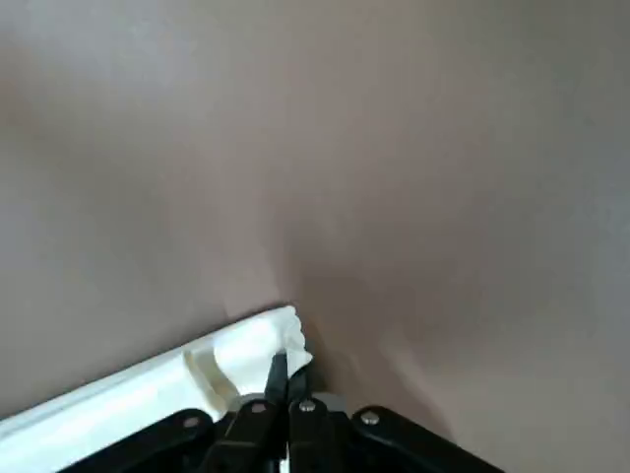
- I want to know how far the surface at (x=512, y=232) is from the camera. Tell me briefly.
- Depth: 141 millimeters.
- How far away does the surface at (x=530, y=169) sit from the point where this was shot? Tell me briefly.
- The depth is 140 millimeters.
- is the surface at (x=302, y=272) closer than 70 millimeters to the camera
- No.
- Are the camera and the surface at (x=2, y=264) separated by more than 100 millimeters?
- Yes.
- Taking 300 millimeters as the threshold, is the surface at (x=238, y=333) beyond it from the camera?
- No.
